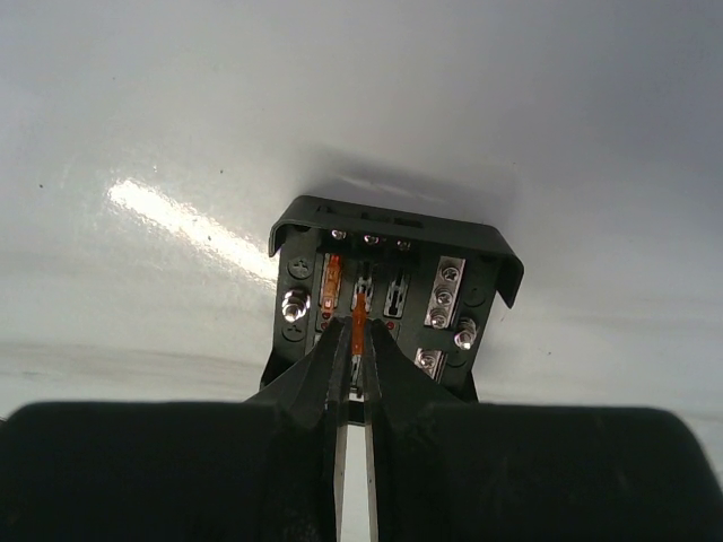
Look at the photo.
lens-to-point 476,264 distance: 0.160 meters
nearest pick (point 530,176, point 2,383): point 530,176
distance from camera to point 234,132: 0.168 meters
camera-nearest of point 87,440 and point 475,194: point 87,440
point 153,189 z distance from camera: 0.179 meters
